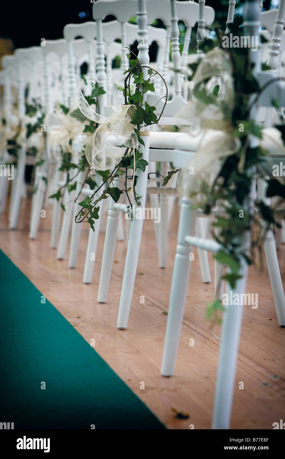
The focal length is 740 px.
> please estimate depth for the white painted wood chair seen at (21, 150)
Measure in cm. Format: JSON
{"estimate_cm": 320}
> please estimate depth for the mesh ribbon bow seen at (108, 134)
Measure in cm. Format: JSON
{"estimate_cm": 190}
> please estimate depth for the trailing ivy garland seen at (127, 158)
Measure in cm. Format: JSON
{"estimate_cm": 187}
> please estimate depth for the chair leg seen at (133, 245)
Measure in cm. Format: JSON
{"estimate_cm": 186}
